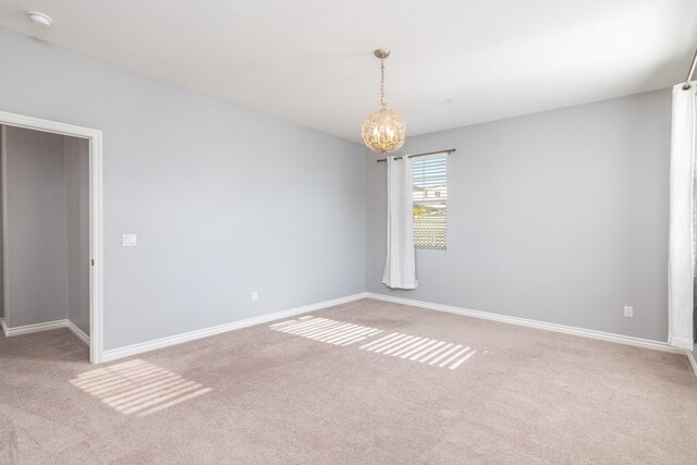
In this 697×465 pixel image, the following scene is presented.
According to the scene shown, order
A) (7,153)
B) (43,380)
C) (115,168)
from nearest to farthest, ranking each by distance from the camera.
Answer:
(43,380)
(115,168)
(7,153)

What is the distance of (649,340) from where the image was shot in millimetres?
3729

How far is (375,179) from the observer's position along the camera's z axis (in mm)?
6137

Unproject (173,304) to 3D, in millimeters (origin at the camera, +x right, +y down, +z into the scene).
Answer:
(-1823, 750, 3729)

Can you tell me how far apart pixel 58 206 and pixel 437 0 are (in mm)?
4766

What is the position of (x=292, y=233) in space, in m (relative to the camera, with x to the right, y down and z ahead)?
(-0.78, 0.02, 5.00)

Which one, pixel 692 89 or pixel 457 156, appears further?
pixel 457 156

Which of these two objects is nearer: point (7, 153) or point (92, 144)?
point (92, 144)

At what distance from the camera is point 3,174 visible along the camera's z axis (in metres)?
4.01

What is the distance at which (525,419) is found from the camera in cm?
231

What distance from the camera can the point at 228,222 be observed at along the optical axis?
4.22m

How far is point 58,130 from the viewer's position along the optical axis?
2.96 meters

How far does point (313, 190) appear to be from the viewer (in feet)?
17.4

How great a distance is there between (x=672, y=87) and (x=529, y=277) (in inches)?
95.0

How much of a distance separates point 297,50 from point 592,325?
426 centimetres

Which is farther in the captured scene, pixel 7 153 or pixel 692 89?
pixel 7 153

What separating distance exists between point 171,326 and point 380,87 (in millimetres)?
3292

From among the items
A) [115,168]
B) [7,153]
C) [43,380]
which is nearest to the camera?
[43,380]

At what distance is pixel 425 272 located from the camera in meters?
5.50

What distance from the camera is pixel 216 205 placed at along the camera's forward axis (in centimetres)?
409

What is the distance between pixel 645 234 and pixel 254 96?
4.47 metres

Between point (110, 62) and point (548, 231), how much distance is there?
4.99m

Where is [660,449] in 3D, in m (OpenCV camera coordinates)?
(1.76, 1.22, 2.01)
